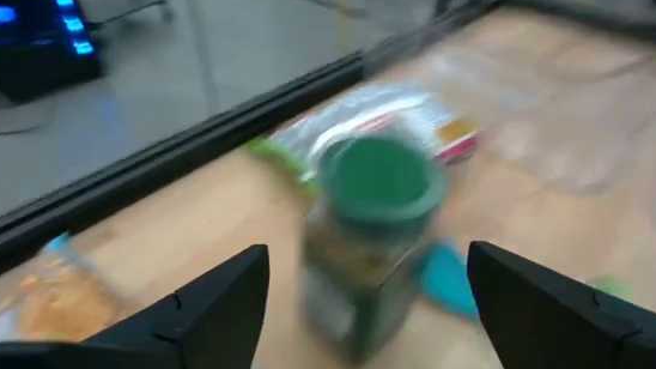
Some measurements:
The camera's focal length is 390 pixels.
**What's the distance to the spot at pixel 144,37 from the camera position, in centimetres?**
Roughly 241.1 centimetres from the viewpoint.

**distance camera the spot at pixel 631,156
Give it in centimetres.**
Looks like 32.3 centimetres.

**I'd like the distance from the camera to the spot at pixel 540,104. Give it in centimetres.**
It's roughly 37.8 centimetres from the lens.

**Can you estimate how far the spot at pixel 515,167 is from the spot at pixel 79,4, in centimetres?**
Straight line: 223.6 centimetres.

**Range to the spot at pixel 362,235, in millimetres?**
Roughly 126 millimetres.

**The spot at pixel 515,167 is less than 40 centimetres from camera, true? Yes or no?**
Yes.

